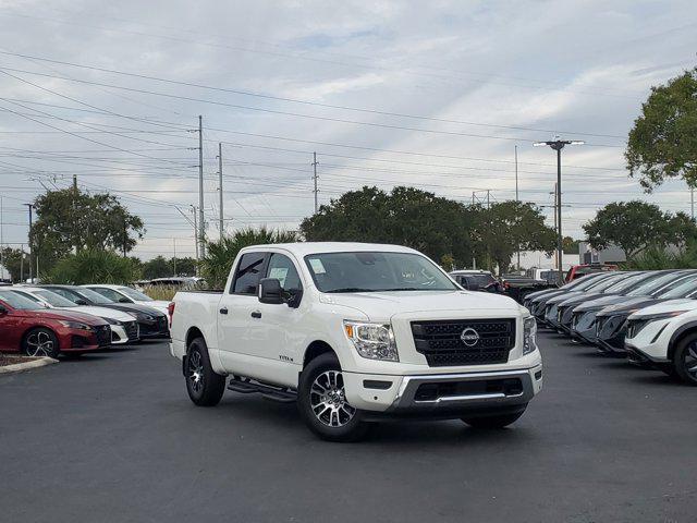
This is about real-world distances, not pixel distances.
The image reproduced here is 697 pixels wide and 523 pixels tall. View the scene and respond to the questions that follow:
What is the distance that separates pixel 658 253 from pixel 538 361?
27222 mm

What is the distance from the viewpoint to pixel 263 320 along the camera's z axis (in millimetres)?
10133

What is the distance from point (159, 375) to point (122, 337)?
6288 mm

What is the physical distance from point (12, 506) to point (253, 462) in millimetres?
2086

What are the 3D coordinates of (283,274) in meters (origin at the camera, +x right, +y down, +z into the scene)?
(-0.69, 0.13, 10.36)

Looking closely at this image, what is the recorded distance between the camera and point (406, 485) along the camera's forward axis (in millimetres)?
7062

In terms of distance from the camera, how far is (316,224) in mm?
77750

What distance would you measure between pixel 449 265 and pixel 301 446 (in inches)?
2743

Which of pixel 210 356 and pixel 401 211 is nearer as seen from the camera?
pixel 210 356

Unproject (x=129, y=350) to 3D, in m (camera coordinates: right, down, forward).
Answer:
(-4.97, 2.01, 21.88)

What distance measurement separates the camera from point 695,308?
13.5 meters

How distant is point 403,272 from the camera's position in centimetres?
1021

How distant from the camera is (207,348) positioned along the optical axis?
11477 mm

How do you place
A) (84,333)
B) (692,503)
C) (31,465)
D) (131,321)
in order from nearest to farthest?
1. (692,503)
2. (31,465)
3. (84,333)
4. (131,321)

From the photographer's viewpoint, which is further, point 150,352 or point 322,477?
point 150,352

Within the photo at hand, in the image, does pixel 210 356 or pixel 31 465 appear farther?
pixel 210 356

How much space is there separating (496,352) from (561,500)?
7.78 feet

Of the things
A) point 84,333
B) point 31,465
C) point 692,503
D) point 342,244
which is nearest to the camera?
point 692,503

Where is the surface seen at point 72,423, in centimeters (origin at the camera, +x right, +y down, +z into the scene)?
(-297, 174, 1041)

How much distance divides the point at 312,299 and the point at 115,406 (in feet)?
11.9

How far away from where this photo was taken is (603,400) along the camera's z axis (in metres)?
11.8

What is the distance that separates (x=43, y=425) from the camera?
33.7ft

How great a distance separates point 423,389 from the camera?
8.39m
